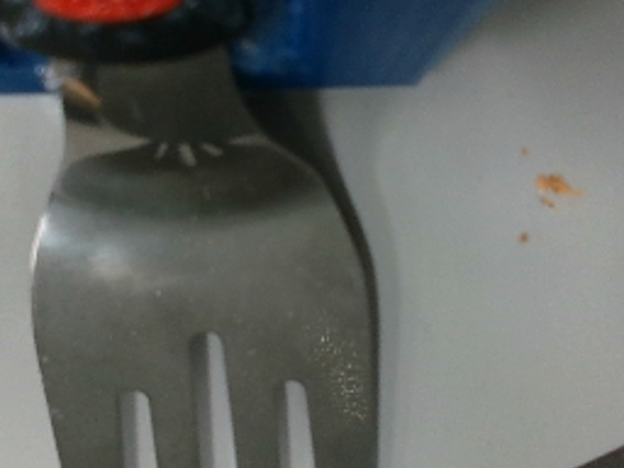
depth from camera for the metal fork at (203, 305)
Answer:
9.3 centimeters
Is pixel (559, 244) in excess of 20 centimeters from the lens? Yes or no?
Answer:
no
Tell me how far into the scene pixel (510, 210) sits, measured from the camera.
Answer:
9.4 centimeters
